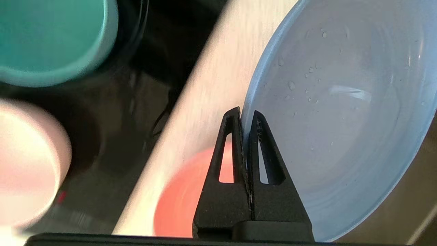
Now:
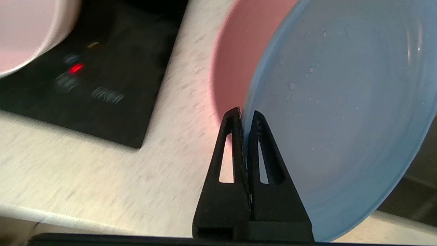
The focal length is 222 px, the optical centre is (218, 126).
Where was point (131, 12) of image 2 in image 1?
[110, 172]
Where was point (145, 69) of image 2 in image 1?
[116, 207]
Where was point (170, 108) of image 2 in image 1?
[132, 231]
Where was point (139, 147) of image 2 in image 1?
out of view
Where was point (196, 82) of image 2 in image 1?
[153, 215]
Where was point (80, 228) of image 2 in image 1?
out of view
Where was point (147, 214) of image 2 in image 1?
out of view
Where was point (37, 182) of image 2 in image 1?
out of view
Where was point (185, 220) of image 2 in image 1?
out of view
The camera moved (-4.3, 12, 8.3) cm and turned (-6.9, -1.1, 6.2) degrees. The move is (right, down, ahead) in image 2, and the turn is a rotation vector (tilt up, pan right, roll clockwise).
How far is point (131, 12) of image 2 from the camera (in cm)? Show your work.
Same point in image 1: (110, 172)
Lens distortion: small
Corrected for the turn = (110, 172) rotated by (6.9, 1.1, -6.2) degrees = (121, 155)
Shift in y = 155 - 12 = 143 px
Pixels from centre = 155 - 126 = 29 px
Depth = (focal length * move down - pixels from centre * move ahead) / shift = (222 * 12 - 29 * 8.3) / 143 = (2664 - 240.7) / 143 = 2423.3 / 143 = 16.9 cm
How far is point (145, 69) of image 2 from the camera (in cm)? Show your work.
Same point in image 1: (116, 207)
Lens distortion: small
Corrected for the turn = (116, 207) rotated by (6.9, 1.1, -6.2) degrees = (132, 187)
Shift in y = 187 - 69 = 118 px
Pixels from centre = 187 - 126 = 61 px
Depth = (focal length * move down - pixels from centre * move ahead) / shift = (222 * 12 - 61 * 8.3) / 118 = (2664 - 506.3) / 118 = 2157.7 / 118 = 18.3 cm
